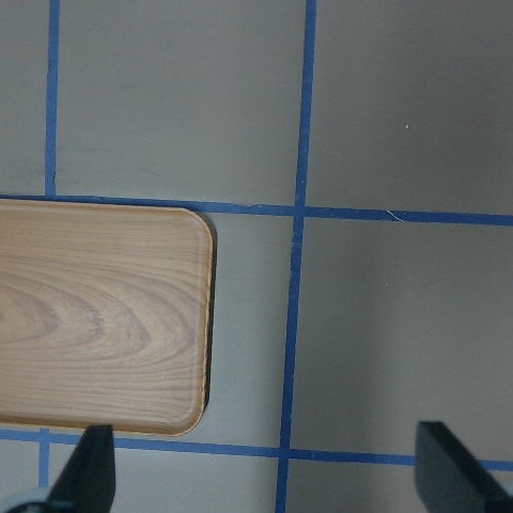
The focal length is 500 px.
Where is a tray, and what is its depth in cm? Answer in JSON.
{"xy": [47, 312], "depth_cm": 49.5}
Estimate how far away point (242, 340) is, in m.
0.491
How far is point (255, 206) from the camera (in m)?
0.482
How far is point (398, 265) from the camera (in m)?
0.480
